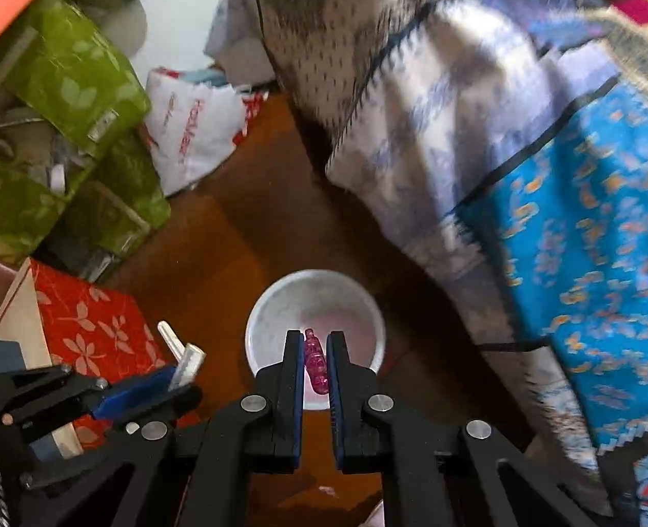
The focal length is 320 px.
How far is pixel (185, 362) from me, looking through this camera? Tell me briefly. In this image, the depth of pixel (185, 362) is roughly 16.0 cm.
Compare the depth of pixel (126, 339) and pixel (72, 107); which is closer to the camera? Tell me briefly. Of pixel (126, 339) and pixel (72, 107), the shallower in depth is pixel (72, 107).
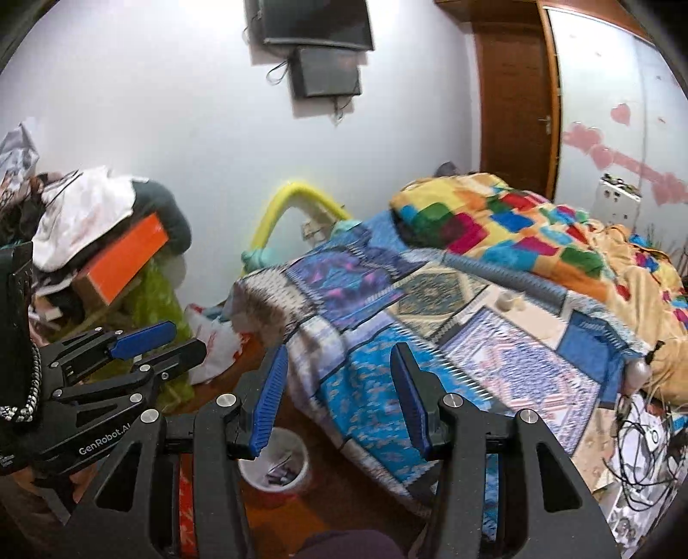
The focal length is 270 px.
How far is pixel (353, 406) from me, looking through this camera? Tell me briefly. In this image, the depth of pixel (353, 406) is roughly 42.9 cm.
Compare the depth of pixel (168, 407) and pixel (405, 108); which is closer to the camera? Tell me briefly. Of pixel (168, 407) and pixel (405, 108), the shallower in depth is pixel (168, 407).
